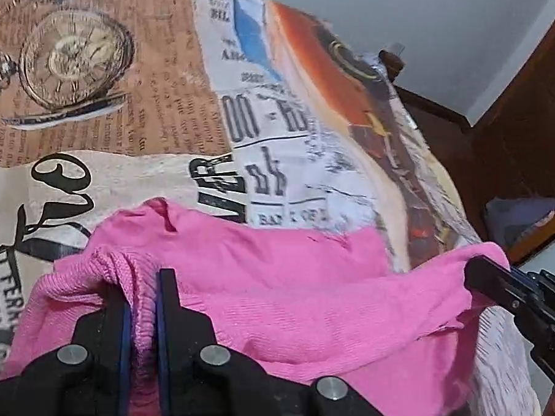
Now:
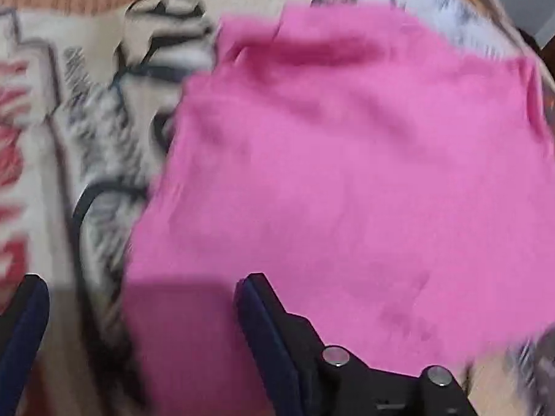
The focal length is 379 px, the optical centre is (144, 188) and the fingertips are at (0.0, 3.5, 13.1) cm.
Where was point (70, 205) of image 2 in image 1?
out of view
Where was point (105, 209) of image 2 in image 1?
out of view
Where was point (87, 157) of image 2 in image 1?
out of view
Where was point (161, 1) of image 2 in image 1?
[58, 166]
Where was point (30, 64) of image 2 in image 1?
out of view
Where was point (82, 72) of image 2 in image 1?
out of view
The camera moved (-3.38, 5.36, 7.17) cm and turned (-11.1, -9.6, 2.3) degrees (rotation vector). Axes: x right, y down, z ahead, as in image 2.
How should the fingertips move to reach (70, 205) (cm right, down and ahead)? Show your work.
Same point in image 1: out of view, so can't triangulate
Estimated depth ≈ 16.0 cm
Right of the camera = (x − centre x) × depth ÷ focal length = (70 − 144) × 16.0 ÷ 379 = -3.1 cm
Down from the camera = (y − centre y) × depth ÷ focal length = (205 − 188) × 16.0 ÷ 379 = 0.7 cm
Offset = (right, down, depth) − fingertips = (-3.1, 0.7, 16.0) − (0.0, 3.5, 13.1) = (-3.1, -2.8, 2.9) cm
Between the fingers? no
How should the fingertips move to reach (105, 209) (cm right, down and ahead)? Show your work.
Same point in image 1: out of view, so can't triangulate
Estimated depth ≈ 16.0 cm
Right of the camera = (x − centre x) × depth ÷ focal length = (105 − 144) × 16.0 ÷ 379 = -1.6 cm
Down from the camera = (y − centre y) × depth ÷ focal length = (209 − 188) × 16.0 ÷ 379 = 0.9 cm
Offset = (right, down, depth) − fingertips = (-1.6, 0.9, 16.0) − (0.0, 3.5, 13.1) = (-1.6, -2.6, 2.9) cm
Between the fingers? no
